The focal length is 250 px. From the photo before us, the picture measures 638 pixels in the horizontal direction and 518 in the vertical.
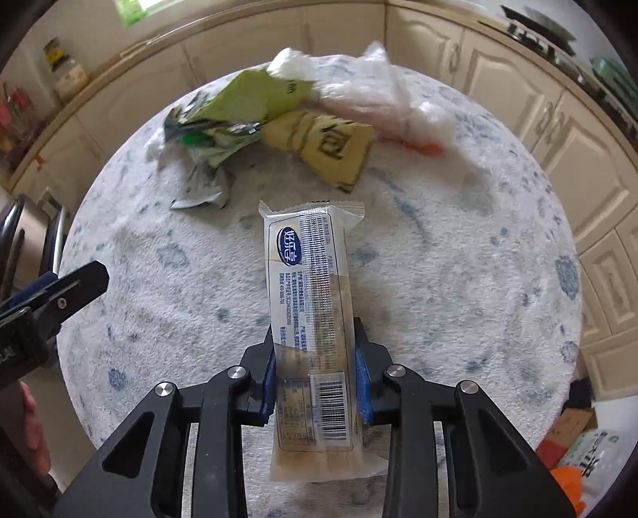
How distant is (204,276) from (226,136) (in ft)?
0.329

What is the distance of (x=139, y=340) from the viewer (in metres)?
0.134

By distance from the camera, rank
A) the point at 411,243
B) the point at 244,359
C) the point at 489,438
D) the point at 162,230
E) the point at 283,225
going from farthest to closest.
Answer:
the point at 162,230, the point at 411,243, the point at 283,225, the point at 244,359, the point at 489,438

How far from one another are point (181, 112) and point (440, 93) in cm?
29.0

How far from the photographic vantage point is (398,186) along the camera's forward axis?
0.539 ft

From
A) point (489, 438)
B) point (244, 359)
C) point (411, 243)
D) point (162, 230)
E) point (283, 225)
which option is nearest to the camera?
point (489, 438)

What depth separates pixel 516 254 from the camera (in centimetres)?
13.4

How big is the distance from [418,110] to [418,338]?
0.549 ft

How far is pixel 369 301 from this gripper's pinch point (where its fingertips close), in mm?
34

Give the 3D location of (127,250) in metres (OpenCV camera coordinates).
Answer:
(-0.158, -0.010, 0.166)

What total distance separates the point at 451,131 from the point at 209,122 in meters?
0.189

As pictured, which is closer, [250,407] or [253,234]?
[250,407]

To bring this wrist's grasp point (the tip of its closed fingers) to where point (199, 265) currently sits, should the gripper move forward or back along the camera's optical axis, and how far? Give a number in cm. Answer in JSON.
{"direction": "forward", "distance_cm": 2.3}

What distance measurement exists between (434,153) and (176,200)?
221 millimetres

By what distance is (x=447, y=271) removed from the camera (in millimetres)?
135

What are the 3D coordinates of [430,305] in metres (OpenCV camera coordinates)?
(0.067, 0.025, 0.128)

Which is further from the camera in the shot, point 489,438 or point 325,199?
point 325,199

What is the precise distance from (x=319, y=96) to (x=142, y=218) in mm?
181

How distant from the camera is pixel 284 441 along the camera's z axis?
0.083 meters

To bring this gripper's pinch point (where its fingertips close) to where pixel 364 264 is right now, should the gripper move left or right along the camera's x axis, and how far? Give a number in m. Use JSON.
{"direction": "right", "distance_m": 0.029}

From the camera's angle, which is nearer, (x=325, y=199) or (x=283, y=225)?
(x=283, y=225)

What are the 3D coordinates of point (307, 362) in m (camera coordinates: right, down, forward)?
(-0.002, 0.039, 0.091)

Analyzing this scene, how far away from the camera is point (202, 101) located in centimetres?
15.1

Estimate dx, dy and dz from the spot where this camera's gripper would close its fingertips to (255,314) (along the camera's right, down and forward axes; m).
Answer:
(-0.034, -0.007, 0.007)

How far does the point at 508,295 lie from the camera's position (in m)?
0.123

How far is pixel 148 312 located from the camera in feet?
0.465

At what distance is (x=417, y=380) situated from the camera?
69 mm
